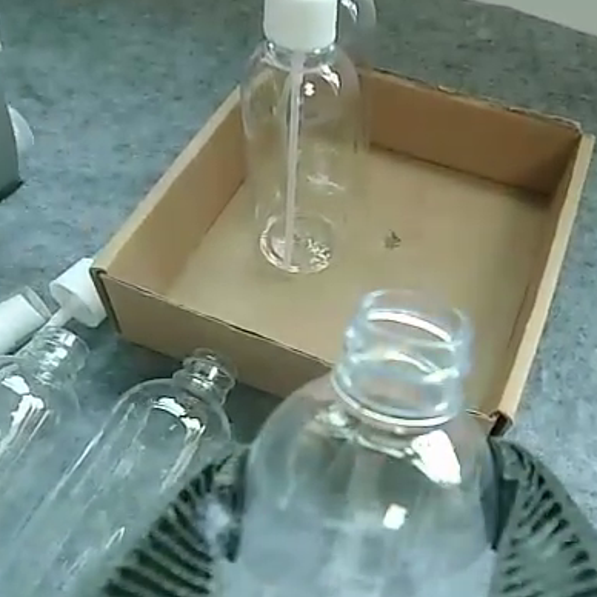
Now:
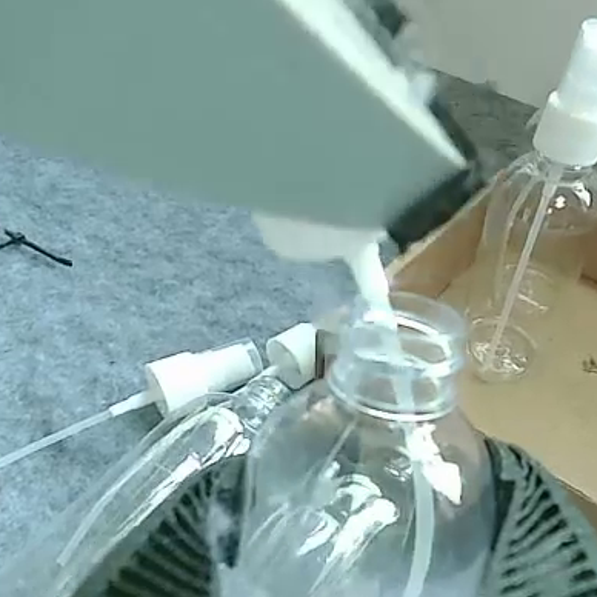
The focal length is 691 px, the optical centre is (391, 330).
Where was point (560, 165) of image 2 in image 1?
[300, 52]
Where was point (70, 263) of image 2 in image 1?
out of view
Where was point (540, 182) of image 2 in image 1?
[285, 73]
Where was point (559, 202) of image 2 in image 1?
[308, 89]
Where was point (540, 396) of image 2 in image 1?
[347, 281]
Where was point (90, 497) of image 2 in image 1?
out of view
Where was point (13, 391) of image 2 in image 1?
out of view
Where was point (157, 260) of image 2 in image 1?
out of view
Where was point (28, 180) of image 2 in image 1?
out of view
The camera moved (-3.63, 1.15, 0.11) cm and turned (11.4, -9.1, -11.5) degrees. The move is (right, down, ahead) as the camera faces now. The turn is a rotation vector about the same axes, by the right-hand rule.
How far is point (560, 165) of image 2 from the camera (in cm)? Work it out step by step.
In image 1: (300, 52)
Lens distortion: small
Corrected for the turn = (300, 52) rotated by (-11.4, 9.1, 11.5) degrees = (452, 201)
Disparity in x = 452 - 560 = -108 px
Pixels from centre = 452 - 391 = 61 px
Depth = (focal length * move right - pixels from centre * move ahead) / disparity = (691 * (-3.63) - 61 * 0.11) / (-108) = (-2508.33 - 6.71) / (-108) = -2515.04 / (-108) = 23.3 cm
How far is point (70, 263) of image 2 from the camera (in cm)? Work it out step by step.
In image 1: out of view, so can't triangulate
Depth ≈ 32.1 cm
